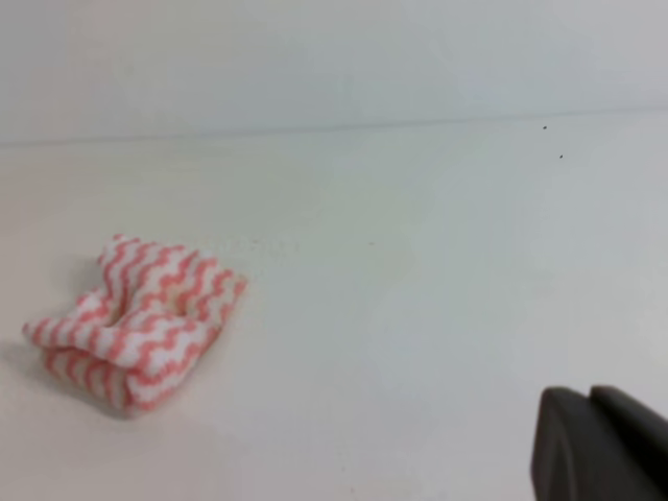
Operator: Where in the image can you see the tape?
Robot: I can't find the tape in this picture.
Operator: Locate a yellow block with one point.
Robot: There isn't a yellow block in this view.
